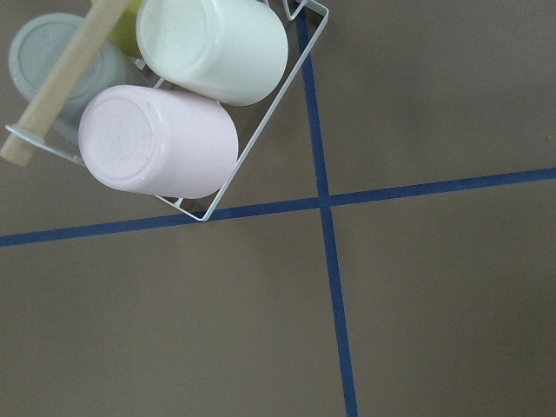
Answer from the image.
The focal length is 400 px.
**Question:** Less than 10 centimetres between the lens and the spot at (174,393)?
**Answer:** No.

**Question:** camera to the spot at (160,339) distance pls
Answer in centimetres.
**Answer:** 36.5

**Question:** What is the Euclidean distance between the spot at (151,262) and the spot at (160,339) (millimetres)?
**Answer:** 69

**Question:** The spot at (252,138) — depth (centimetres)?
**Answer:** 36.6

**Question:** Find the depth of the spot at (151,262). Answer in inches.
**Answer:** 14.6

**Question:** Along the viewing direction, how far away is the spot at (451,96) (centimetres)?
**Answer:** 36.8

